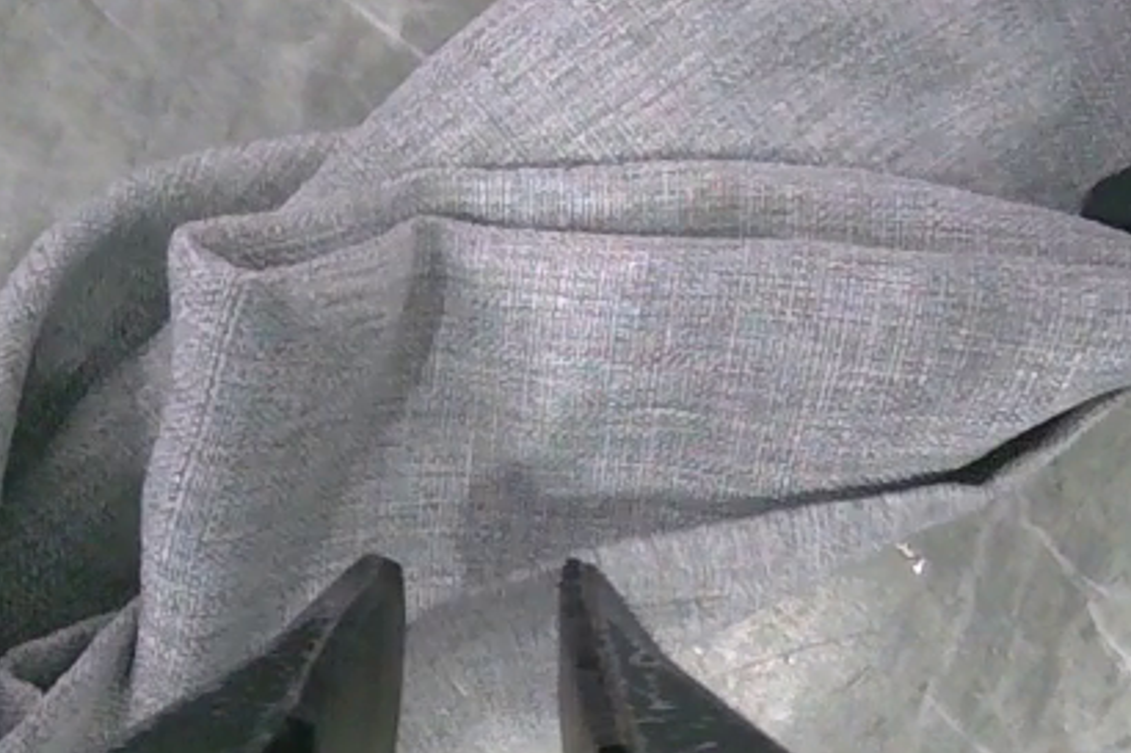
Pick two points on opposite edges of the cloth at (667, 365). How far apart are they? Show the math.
Real span: about 9.1 cm
Edge pixels: (469, 29), (796, 583)
Apparent span = sqrt((796 - 469)^2 + (583 - 29)^2) = 643 px
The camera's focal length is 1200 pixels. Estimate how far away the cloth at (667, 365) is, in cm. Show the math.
Distance from the camera = focal length * real span / apparent span = 1200 * 9.1 / 643 = 17.0 cm
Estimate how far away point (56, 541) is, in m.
0.18
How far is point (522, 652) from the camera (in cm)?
18.6
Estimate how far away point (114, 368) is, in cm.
17.5
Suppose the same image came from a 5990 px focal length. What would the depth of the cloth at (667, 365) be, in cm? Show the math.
Distance from the camera = focal length * real span / apparent span = 5990 * 9.1 / 643 = 84.8 cm
